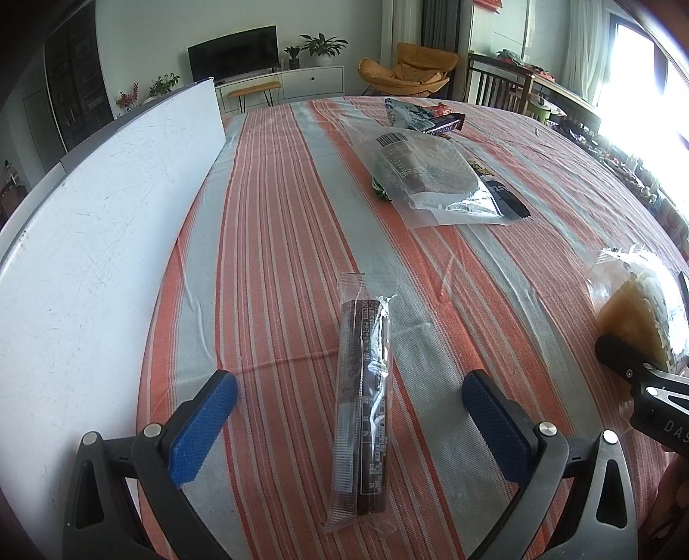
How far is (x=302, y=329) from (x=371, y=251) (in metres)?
0.06

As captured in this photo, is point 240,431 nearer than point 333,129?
Yes

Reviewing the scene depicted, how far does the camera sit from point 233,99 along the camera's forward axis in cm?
178.7

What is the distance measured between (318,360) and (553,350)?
128 mm

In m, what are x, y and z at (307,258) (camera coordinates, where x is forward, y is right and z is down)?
(0.153, -0.024, -0.022)

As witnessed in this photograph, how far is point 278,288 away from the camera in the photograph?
14.0cm

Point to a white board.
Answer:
(86, 241)

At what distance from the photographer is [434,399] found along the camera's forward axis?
105 millimetres

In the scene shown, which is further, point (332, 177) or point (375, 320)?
point (332, 177)

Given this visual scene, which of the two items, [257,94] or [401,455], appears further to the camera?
[257,94]

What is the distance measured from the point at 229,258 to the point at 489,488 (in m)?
0.19

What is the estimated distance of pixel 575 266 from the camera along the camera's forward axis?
152mm

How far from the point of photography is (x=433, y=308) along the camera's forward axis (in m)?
0.13

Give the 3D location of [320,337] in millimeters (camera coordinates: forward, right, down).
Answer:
(124, -13, 19)

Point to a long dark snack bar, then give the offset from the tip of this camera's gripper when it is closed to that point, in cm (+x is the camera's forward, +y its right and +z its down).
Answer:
(366,388), offset (-3.5, 0.7, 0.0)

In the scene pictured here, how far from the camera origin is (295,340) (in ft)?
0.40

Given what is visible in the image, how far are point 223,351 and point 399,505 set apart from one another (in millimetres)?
106

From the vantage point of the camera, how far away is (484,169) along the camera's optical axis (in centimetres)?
20.2

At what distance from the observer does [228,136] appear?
0.30 meters
